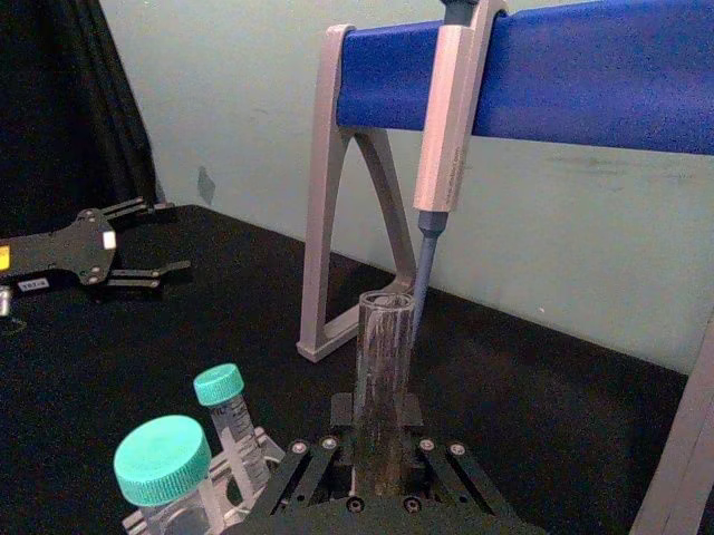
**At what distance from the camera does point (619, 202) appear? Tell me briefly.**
34.3 cm from the camera.

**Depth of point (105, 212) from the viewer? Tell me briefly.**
Roughly 37.7 cm.

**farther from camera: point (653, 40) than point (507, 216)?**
No

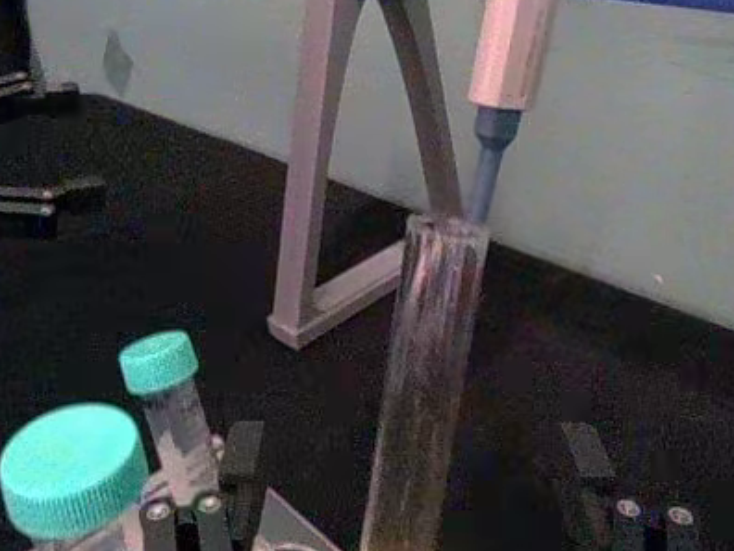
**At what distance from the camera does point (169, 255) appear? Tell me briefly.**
52.5 cm from the camera.

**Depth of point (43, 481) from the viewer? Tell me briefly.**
Roughly 18.2 cm.

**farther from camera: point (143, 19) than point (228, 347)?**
Yes

